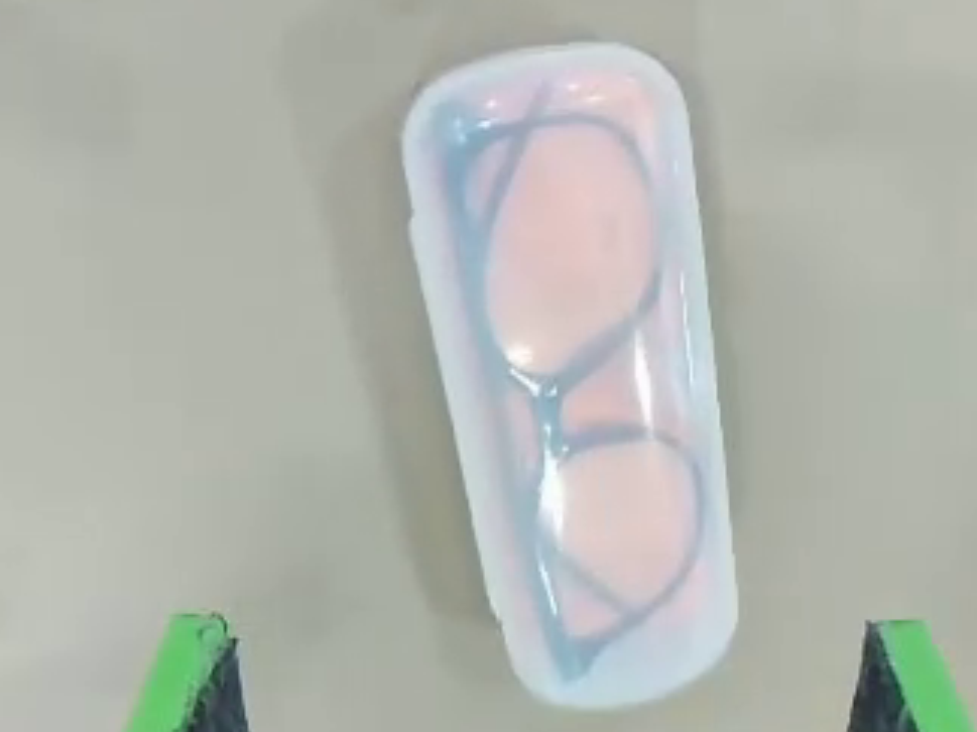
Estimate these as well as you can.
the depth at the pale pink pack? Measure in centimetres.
26.8 cm

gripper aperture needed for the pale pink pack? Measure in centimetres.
6.8 cm

